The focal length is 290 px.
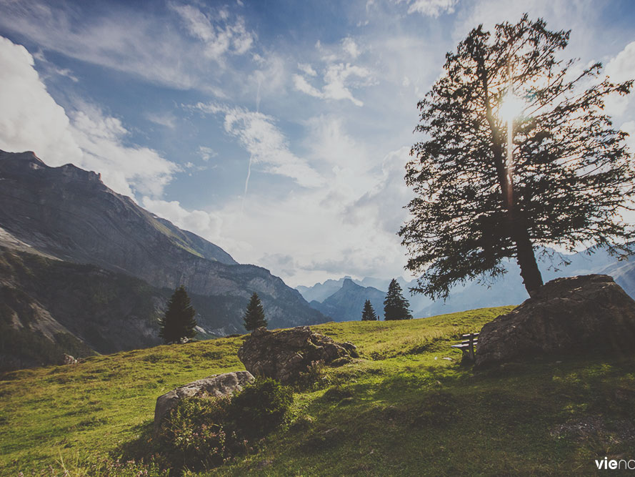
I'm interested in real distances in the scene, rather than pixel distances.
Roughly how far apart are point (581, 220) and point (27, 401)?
36.0 metres

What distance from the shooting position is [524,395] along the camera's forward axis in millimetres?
7615

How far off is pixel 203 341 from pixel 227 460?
1586 inches

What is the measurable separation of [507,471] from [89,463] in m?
11.7

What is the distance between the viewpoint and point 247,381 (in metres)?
12.8

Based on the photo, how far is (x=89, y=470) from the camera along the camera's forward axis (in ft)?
27.9

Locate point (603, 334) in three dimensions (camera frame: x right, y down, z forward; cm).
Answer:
(1014, 340, 968)

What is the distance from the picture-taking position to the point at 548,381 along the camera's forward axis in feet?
27.0

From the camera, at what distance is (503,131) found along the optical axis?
14326 mm

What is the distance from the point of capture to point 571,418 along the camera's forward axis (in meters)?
6.33

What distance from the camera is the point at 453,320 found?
34414 mm

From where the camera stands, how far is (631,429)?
5.49 metres

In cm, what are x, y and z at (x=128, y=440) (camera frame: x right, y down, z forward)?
(-689, 744, 1078)

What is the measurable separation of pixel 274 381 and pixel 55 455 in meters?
8.36

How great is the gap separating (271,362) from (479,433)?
39.5 feet

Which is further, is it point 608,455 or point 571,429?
point 571,429

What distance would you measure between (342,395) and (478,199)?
37.5 ft

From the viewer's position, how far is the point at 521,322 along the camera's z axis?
11.5 metres

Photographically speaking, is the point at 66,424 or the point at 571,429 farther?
the point at 66,424

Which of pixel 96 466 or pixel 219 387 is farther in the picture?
pixel 219 387

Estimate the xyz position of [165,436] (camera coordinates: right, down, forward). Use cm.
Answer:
(-476, 625, 920)

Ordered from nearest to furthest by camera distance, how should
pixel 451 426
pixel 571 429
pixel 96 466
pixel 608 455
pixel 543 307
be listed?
pixel 608 455, pixel 571 429, pixel 451 426, pixel 96 466, pixel 543 307

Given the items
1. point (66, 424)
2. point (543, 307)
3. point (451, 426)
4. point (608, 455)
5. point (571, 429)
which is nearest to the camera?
point (608, 455)
